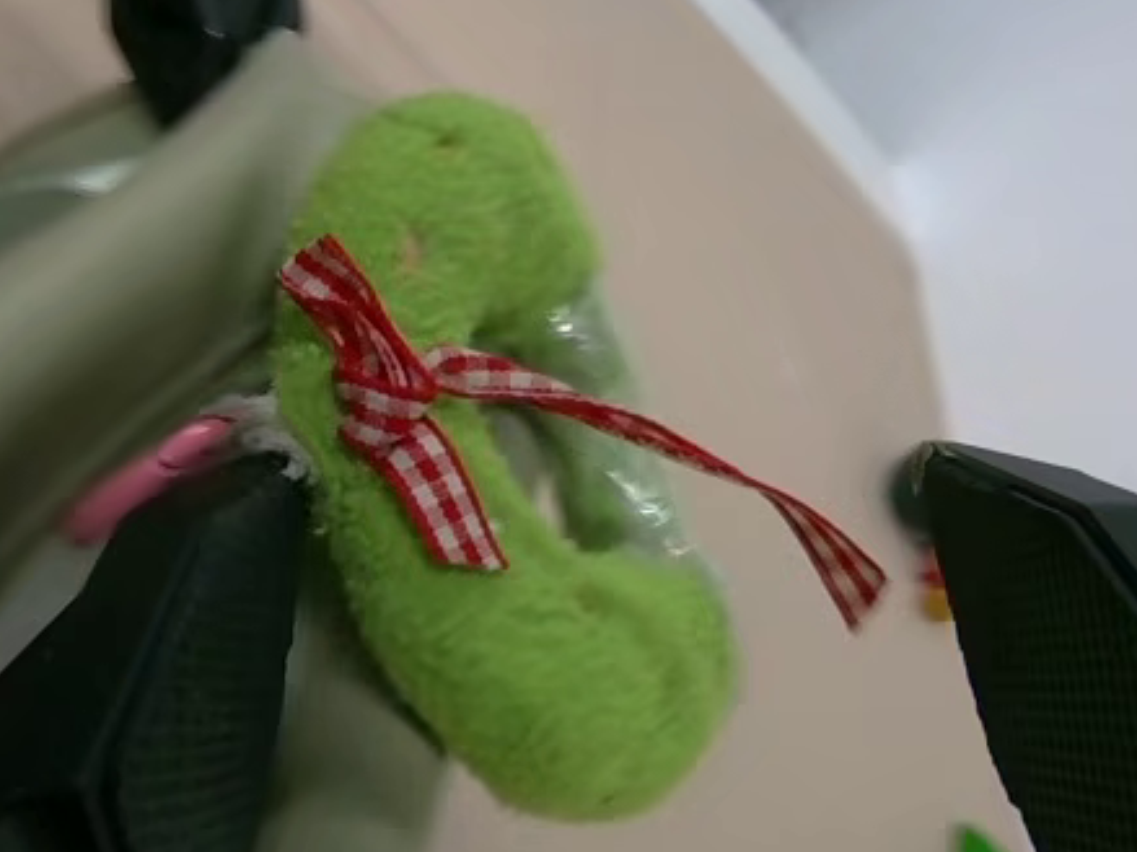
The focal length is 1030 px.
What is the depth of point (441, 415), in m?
0.110
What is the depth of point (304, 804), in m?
0.103
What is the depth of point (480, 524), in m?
0.104
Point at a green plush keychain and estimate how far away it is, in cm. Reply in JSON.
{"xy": [568, 664], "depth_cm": 10.3}
